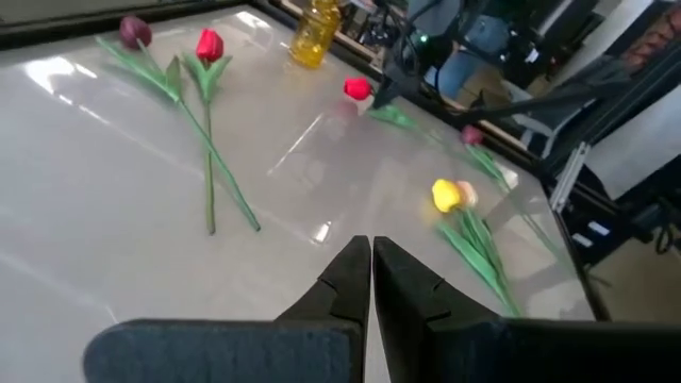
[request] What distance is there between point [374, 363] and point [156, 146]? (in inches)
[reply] roughly 10.7 in
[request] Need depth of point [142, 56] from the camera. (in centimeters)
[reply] roughly 40.9 cm
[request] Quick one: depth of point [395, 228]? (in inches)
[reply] roughly 15.6 in
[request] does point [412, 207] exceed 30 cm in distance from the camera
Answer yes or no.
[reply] yes
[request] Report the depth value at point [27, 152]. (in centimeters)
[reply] roughly 26.1 cm
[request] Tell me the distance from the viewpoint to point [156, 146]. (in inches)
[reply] roughly 12.7 in
